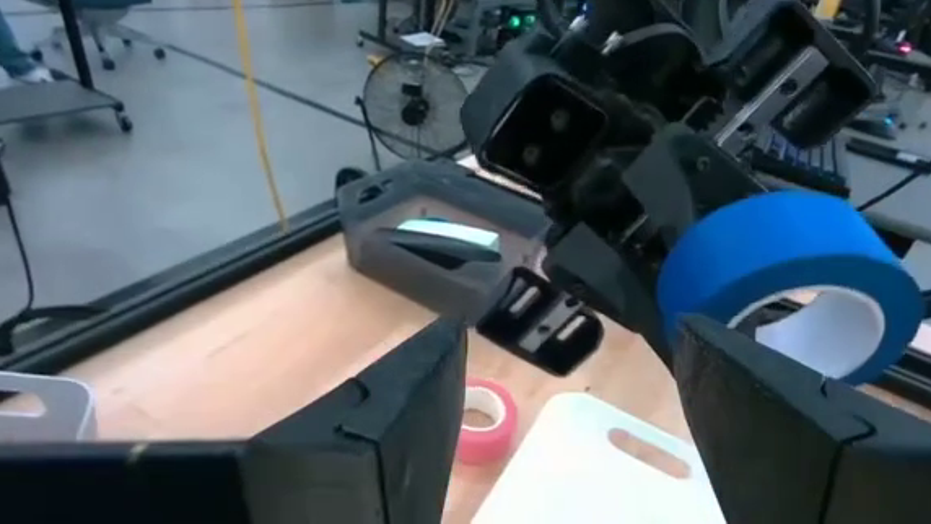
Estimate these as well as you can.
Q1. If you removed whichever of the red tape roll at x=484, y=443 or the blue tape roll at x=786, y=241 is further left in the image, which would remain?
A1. The blue tape roll.

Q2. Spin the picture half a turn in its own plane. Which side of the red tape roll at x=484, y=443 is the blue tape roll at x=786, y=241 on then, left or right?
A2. Left.

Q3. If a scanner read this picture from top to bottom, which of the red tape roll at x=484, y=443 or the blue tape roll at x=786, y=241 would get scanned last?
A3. The red tape roll.

